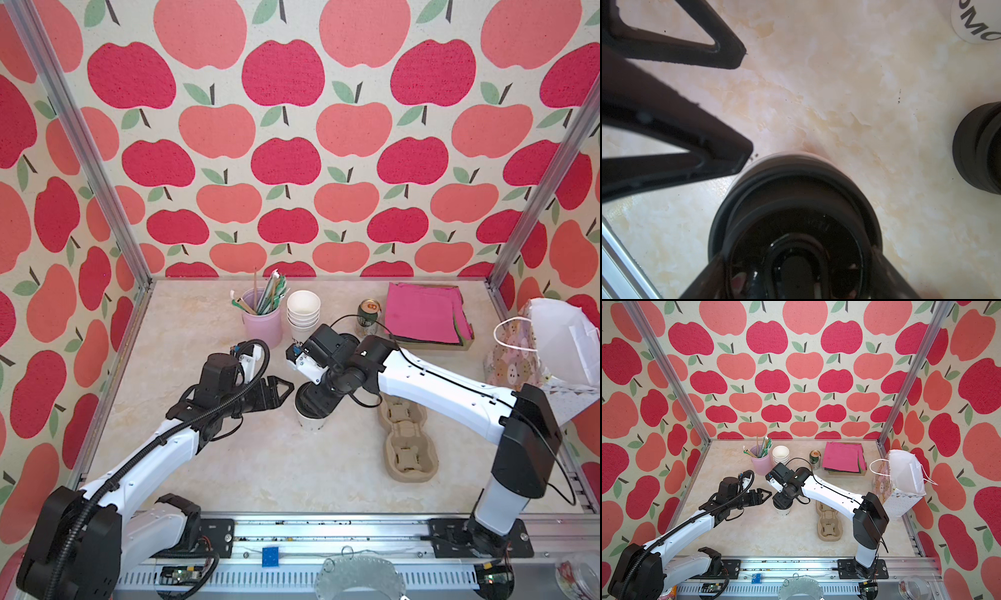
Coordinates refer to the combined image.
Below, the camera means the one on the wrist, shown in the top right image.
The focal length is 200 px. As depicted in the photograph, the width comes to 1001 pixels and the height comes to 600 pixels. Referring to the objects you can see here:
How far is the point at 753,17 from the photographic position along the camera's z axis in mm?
214

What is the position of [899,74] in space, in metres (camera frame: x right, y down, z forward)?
(0.105, -0.076, 0.217)

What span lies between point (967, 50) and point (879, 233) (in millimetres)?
225

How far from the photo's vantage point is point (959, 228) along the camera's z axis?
9.00 inches

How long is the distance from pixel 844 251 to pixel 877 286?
1.7cm

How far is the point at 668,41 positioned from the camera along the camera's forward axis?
0.346 feet

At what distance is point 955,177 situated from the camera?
0.23 meters

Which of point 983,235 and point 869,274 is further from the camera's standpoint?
point 983,235

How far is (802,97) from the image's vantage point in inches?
8.66

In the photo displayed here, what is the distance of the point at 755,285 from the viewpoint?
0.299 feet

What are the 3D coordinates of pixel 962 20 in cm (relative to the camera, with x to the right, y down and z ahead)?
(15.7, -11.9, 19.9)

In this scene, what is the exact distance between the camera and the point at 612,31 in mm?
96

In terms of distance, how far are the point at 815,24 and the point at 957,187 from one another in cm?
22.6

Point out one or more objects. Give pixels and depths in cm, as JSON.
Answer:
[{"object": "lid", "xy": [793, 192], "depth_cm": 8.8}]

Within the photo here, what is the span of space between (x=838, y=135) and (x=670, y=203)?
8.01 inches

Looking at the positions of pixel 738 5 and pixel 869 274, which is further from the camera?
pixel 738 5

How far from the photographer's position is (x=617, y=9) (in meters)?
0.10

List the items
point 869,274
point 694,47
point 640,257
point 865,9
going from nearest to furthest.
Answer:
point 869,274 → point 694,47 → point 865,9 → point 640,257
